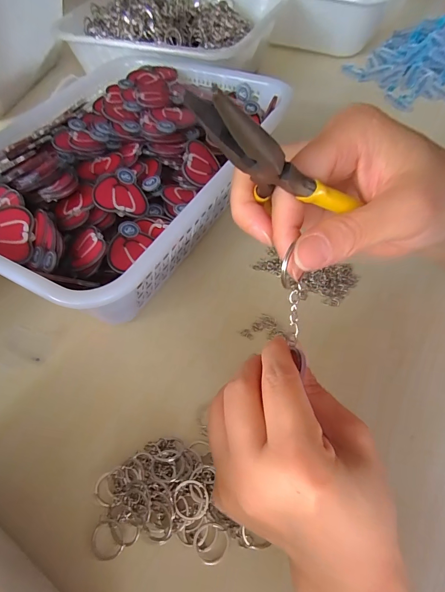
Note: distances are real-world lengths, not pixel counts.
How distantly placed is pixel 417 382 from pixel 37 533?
1.015 feet

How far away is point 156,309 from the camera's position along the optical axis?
301 millimetres

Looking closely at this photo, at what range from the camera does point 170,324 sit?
0.292 m

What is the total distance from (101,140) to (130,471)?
327 millimetres

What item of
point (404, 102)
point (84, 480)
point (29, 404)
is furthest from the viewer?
point (404, 102)

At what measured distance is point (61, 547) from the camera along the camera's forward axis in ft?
0.561

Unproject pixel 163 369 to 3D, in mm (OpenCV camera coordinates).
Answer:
(-54, 69, 265)

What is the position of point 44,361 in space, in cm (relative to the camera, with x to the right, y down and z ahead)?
(-16.9, 6.4, 27.1)

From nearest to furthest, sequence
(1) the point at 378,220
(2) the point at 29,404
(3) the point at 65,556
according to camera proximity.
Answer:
(1) the point at 378,220 < (3) the point at 65,556 < (2) the point at 29,404

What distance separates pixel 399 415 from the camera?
242mm

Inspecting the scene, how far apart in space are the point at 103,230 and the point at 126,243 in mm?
36

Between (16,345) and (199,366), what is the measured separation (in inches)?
7.04

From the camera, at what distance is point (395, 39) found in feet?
2.092

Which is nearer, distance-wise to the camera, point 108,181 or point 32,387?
point 32,387

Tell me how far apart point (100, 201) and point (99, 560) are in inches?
11.68

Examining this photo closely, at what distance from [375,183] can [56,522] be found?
10.88 inches

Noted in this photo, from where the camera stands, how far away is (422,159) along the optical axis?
0.149 m

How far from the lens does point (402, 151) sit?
0.492 feet

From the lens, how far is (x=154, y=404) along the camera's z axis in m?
0.245

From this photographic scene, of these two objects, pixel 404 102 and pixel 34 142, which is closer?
pixel 34 142

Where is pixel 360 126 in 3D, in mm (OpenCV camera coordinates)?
(56, -68, 151)

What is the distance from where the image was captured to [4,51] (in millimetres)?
550

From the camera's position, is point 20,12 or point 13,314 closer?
point 13,314
